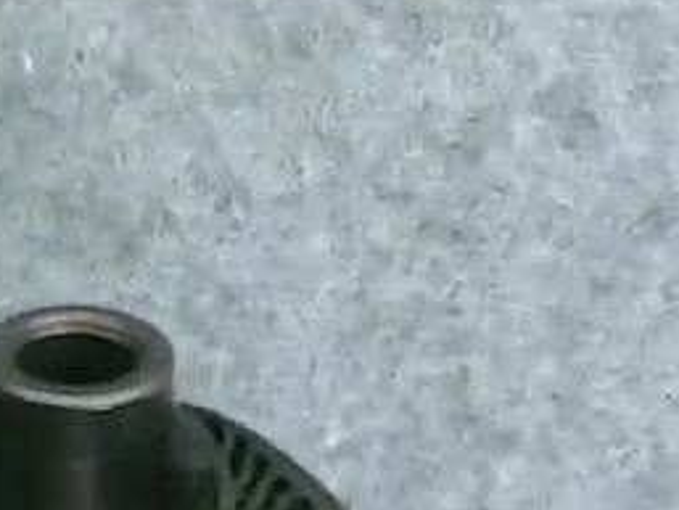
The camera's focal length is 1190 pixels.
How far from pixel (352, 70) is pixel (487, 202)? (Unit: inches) They're about 1.2 inches apart.
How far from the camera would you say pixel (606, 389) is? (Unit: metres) About 0.187 metres from the camera.
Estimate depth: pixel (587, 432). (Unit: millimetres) Close to 185 millimetres.
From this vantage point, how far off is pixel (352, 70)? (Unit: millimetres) It's about 197 millimetres away.
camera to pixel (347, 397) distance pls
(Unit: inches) About 7.1 inches.
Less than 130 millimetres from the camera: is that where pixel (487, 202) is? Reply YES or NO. NO
